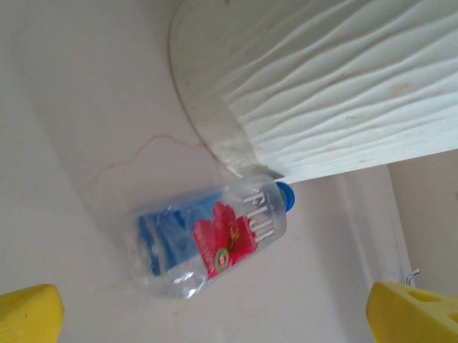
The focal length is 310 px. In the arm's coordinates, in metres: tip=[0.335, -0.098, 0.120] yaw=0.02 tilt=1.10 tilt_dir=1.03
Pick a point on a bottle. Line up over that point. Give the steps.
Bottle: pixel (186, 238)
Spot straight below the gripper: (70, 307)
Error right in the picture: about 0.038 m
Error up in the picture: about 0.034 m
Picture right, in the arm's axes = (cos(yaw), sin(yaw)) = (cos(0.02), sin(0.02)) = (1.000, 0.020)
Picture up, in the arm's axes = (-sin(yaw), cos(yaw)) = (-0.020, 1.000)
Move = error right * picture right + error up * picture up = 0.038 * (1.000, 0.020) + 0.034 * (-0.020, 1.000) = (0.037, 0.035) m
Goal = tip + move = (0.335, -0.098) + (0.037, 0.035) = (0.372, -0.063) m
Length of the move = sqrt(0.037^2 + 0.035^2) = 0.051 m
Lined up before the move (within 0.02 m)? 0.051 >= 0.02, so no
